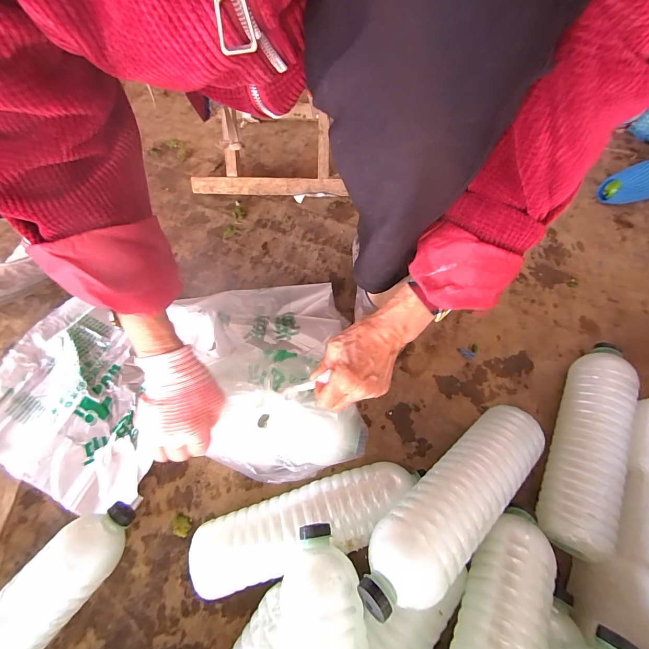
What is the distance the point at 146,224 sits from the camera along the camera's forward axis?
0.957 feet

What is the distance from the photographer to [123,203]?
27.4cm

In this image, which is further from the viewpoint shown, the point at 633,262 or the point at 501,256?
the point at 633,262

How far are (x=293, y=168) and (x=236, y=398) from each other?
0.47 metres

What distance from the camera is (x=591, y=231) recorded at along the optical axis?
54.6 centimetres

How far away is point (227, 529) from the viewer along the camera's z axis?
0.34 meters

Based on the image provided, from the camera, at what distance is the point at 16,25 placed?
0.549ft

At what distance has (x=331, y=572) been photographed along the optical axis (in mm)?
275

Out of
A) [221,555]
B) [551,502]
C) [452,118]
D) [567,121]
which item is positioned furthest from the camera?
[551,502]

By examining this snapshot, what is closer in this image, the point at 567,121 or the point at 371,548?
the point at 567,121

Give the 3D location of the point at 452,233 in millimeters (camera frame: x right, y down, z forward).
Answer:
(111, -79, 276)

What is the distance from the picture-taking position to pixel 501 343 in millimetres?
473

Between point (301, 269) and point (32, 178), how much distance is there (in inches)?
13.57

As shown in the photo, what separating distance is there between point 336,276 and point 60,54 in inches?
15.05

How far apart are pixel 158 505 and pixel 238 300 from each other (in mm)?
285

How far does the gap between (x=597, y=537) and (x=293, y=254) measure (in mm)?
517

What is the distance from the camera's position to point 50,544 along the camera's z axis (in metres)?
0.33

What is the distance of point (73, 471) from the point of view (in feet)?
1.33

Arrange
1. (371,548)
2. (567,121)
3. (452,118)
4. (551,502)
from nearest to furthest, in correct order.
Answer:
(452,118) → (567,121) → (371,548) → (551,502)

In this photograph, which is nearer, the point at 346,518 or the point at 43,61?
the point at 43,61

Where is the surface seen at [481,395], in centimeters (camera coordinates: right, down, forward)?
(21.7, 9.9, 44.2)

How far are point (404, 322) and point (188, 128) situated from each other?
2.144 ft

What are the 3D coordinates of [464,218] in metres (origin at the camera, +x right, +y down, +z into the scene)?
(0.120, -0.091, 0.272)
